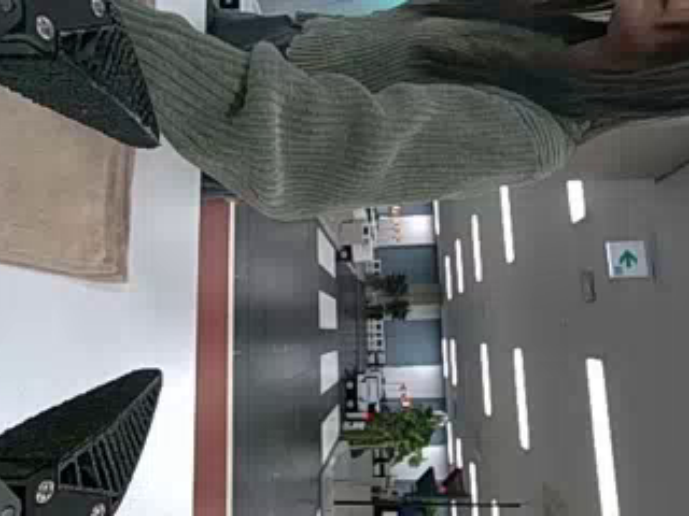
- I need to know: is the spot at pixel <293, 379> over 6 feet from the camera? Yes or no?
- Yes.
- Q: distance between the spot at pixel <405, 44> and the spot at pixel <293, 379> in feet? Round it.
- 15 feet.
- What's the z-distance of the spot at pixel <405, 44> from the camera in feet? Round it.
- 2 feet.
- What's the camera depth reading for the spot at pixel <268, 474> in feet? Round it.
- 13 feet.
- How much distance lies between the spot at pixel <268, 474> and the spot at pixel <408, 366>, point to point in feet? Round it.
- 23 feet.
- Can you estimate how far the spot at pixel <541, 151> is from the spot at pixel <177, 433> in feet? Round it.
- 2 feet.
- Please tell me the depth of the spot at pixel <298, 289> as seen from the camera. (in feet) Round it.
- 18 feet.
- Which object lies further away from the lens, the spot at pixel <408, 366> or the spot at pixel <541, 151>?
- The spot at pixel <408, 366>.
